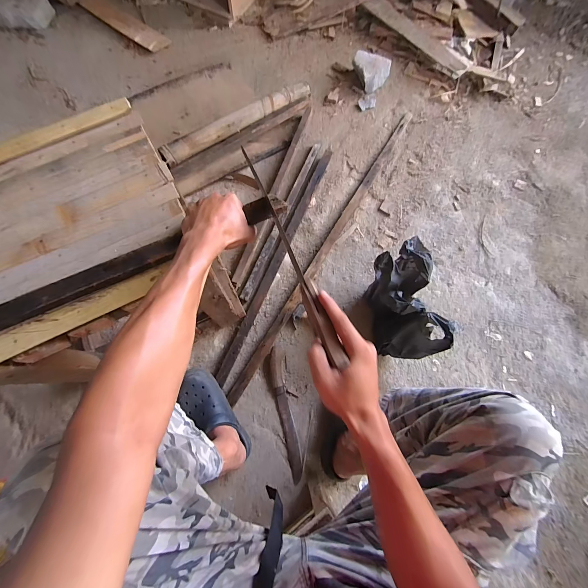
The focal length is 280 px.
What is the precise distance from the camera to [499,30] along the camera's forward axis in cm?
110.3

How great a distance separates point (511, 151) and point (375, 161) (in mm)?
541

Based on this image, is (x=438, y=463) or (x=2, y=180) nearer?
(x=438, y=463)

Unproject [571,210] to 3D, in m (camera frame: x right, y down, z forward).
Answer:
(0.978, -0.294, 0.998)

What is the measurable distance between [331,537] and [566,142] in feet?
4.893

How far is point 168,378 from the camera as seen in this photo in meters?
0.272

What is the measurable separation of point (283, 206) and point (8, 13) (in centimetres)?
158.6

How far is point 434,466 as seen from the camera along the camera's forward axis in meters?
0.404

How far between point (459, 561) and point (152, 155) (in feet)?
2.293

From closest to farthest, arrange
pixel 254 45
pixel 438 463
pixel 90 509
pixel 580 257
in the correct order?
pixel 90 509
pixel 438 463
pixel 580 257
pixel 254 45

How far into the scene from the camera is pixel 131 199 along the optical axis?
0.463 m

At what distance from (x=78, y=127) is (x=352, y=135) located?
2.708 feet

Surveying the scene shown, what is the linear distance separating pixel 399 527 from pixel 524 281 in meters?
0.953

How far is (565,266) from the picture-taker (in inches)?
37.21

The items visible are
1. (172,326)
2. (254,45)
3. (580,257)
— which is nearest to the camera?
(172,326)

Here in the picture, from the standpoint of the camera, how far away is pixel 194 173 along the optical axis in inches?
35.79

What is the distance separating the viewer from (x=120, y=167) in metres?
0.478

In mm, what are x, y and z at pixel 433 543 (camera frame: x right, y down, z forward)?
(147, 262, 298)

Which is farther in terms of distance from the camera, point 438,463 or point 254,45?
point 254,45

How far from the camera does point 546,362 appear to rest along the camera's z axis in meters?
0.867

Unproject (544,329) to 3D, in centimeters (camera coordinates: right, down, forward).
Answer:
(79.1, 11.3, 89.4)

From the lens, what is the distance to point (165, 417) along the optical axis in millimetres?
262

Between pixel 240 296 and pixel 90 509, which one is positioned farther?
pixel 240 296
